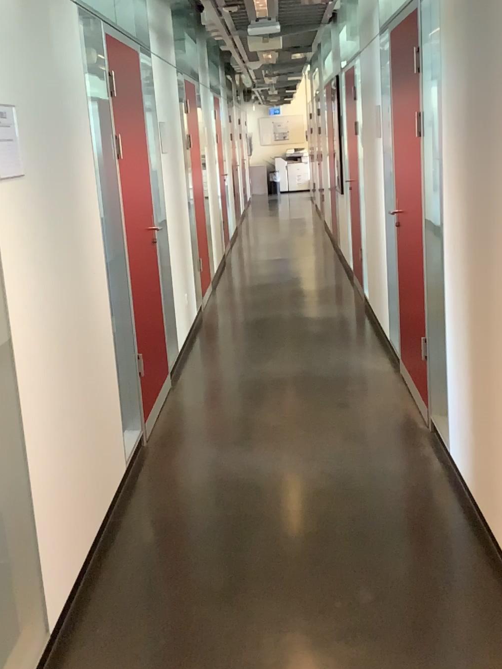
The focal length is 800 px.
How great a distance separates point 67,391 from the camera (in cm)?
292

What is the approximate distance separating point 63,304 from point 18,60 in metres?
0.88

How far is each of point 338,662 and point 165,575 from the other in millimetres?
800

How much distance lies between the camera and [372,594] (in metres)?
2.77

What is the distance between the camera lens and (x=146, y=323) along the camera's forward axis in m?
4.68

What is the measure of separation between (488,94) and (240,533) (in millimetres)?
1912

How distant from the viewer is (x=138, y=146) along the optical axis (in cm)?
446

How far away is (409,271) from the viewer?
13.8 ft

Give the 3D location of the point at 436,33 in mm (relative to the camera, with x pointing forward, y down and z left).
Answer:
(3190, -1229, -757)

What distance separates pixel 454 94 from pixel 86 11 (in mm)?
1606

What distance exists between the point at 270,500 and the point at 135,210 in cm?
179

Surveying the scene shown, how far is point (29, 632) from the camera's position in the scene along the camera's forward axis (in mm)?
2433

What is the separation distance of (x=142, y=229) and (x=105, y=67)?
1060 mm

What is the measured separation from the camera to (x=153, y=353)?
190 inches

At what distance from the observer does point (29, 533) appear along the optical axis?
2435mm

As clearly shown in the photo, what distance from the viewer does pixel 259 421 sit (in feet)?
14.9

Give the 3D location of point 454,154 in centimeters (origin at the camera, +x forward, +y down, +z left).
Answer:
(299, -68, -77)

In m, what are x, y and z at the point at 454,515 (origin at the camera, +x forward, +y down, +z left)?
(3.27, 0.73, -0.82)
